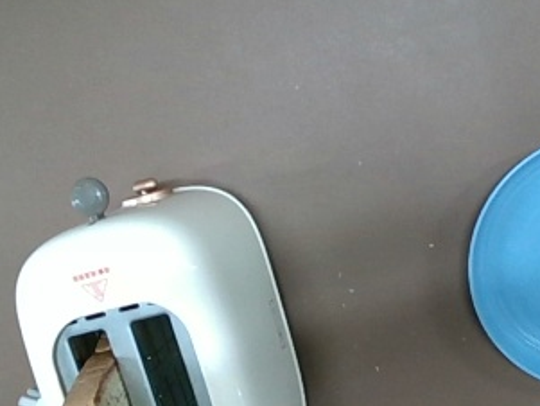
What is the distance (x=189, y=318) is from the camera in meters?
0.409

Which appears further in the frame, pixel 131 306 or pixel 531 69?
pixel 531 69

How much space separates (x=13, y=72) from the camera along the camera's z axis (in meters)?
0.576

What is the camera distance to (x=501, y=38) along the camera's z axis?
20.17 inches

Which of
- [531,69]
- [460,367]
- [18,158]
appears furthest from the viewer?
[18,158]

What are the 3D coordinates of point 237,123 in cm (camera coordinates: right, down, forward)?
(-2.5, -6.2, 55.2)

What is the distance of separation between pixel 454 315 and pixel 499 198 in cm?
10.1

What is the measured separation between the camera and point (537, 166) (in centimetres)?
50.8

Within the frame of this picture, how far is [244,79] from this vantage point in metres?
0.547

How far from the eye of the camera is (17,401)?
617mm

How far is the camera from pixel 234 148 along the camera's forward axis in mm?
555

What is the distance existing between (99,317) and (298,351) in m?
0.202

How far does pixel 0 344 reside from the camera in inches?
24.05

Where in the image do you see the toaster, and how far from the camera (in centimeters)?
[239,327], 43.0 centimeters

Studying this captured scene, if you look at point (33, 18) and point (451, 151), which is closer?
point (451, 151)

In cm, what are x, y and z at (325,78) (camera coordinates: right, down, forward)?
(4.3, -9.5, 53.7)

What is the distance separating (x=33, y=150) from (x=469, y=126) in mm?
350

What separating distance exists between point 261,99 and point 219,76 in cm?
3.7
